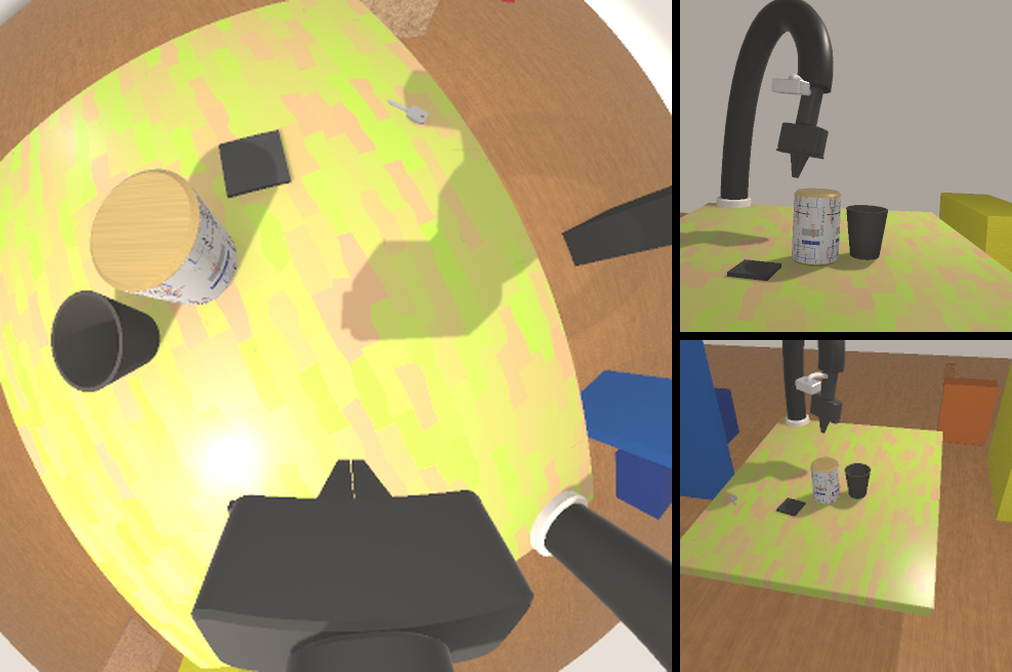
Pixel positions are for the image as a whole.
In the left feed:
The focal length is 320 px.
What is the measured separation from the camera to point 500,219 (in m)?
0.281

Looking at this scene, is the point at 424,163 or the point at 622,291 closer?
the point at 424,163

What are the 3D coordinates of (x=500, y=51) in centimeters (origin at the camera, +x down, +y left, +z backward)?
(-171.4, -101.7, -121.4)

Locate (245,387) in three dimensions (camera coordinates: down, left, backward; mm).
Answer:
(44, 76, -261)

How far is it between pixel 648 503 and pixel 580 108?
2.435 m

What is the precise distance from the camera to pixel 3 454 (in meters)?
0.988

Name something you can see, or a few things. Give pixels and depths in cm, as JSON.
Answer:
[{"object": "key", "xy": [412, 112], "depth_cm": 26.7}, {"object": "cup", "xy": [96, 340], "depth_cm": 21.8}, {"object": "can", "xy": [161, 240], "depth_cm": 14.7}, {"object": "tile", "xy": [255, 163], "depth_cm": 25.1}]

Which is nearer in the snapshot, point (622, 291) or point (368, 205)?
point (368, 205)

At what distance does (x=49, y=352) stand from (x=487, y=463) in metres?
0.466

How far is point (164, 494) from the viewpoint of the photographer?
25.4 centimetres

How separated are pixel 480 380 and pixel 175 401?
279 mm

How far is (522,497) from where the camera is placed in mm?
290

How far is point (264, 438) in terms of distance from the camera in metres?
0.263

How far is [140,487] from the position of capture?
25.2cm

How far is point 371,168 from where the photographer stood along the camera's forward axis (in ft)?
0.877

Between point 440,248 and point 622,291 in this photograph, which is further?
point 622,291

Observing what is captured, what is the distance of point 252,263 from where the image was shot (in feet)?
0.851

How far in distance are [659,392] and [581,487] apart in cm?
117.4
